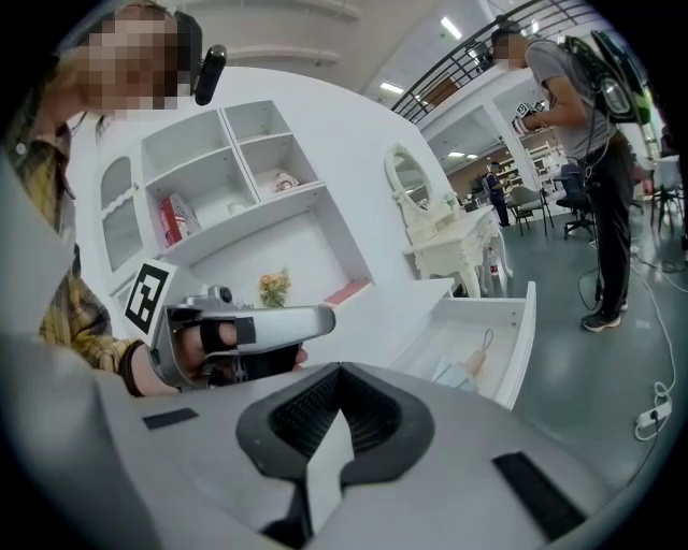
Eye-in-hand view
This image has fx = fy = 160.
depth reading for the surface at 213,283: 624mm
nearer item, the surface at 410,329 vs the surface at 330,175: the surface at 410,329
nearest to cam (the surface at 385,213|the surface at 455,272): the surface at 455,272
